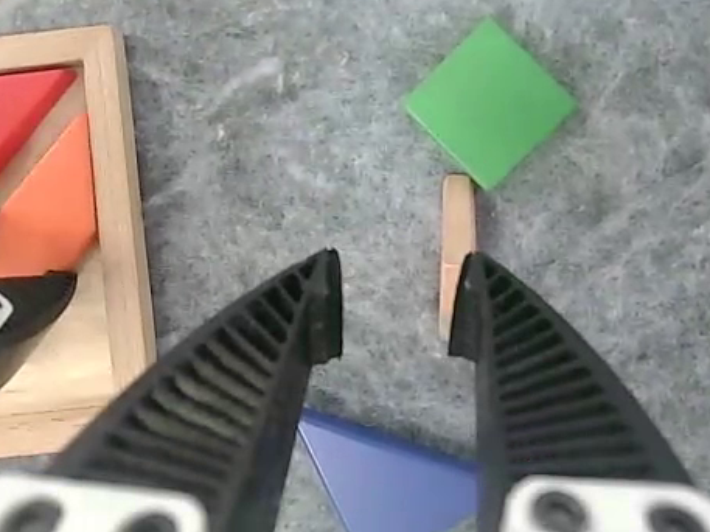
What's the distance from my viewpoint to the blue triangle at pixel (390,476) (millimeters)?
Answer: The image puts the blue triangle at pixel (390,476) at a depth of 196 millimetres.
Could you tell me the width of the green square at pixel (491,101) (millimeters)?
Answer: The estimated width of the green square at pixel (491,101) is 35 millimetres.
